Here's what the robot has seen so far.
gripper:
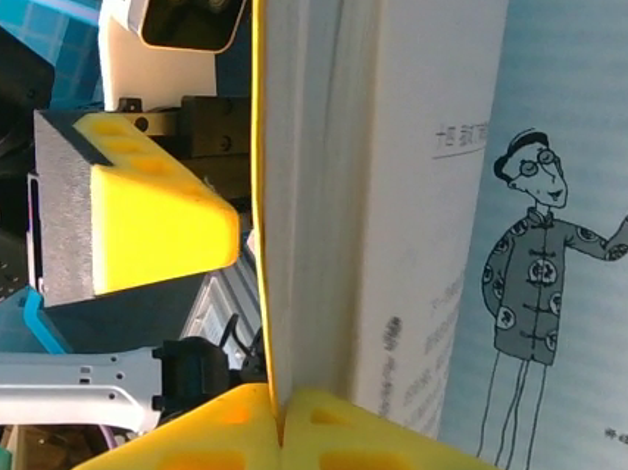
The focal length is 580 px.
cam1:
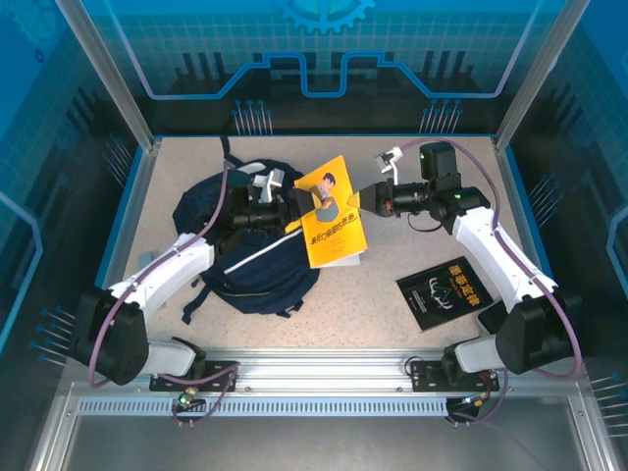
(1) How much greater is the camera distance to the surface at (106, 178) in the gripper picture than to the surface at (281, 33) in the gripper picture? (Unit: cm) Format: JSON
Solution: {"estimate_cm": 5}
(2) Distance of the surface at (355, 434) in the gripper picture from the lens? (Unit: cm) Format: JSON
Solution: {"estimate_cm": 8}
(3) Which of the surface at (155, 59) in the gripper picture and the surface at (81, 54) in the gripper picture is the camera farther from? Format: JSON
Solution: {"estimate": "surface at (81, 54) in the gripper picture"}
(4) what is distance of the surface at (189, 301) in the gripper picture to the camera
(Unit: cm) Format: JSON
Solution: {"estimate_cm": 88}
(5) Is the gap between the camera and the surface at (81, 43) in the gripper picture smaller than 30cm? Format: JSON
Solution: {"estimate": false}
